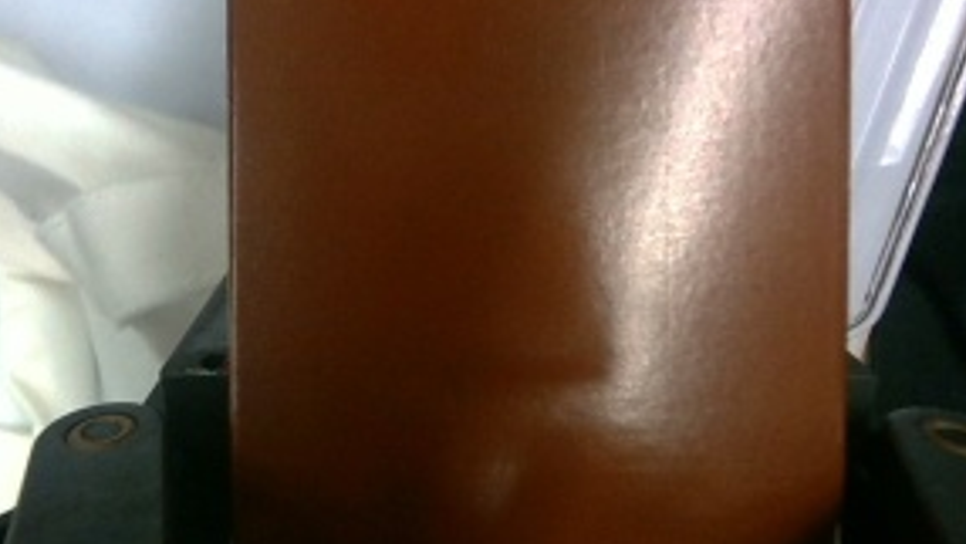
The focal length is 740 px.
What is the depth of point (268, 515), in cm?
6.9
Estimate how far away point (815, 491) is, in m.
0.07
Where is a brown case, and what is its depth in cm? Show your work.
Location: (535, 265)
Opposite edges: (234, 280), (846, 280)
Span in pixels = 846 - 234 = 612 px
True span ≈ 5.7 cm
Distance = focal length · true span / span in pixels = 740 · 5.7 / 612 = 6.9 cm
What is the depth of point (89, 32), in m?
0.25
